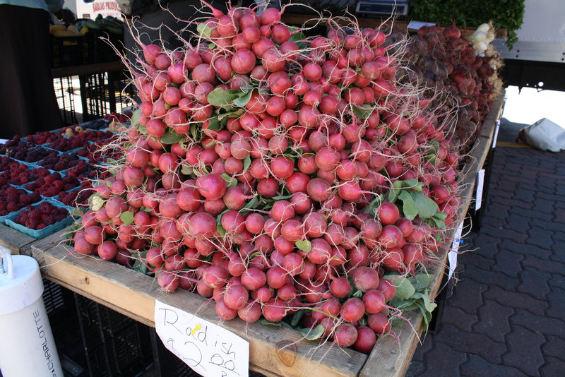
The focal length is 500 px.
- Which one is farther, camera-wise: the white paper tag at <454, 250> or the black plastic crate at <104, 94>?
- The black plastic crate.
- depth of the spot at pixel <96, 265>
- Roughly 81.6cm.
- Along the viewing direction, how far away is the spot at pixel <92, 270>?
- Roughly 80.6cm.
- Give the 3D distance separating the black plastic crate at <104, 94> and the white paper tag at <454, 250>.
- Roughly 222.8cm.
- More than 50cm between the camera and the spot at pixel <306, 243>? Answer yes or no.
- Yes.
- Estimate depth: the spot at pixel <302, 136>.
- Roughly 73.4cm.
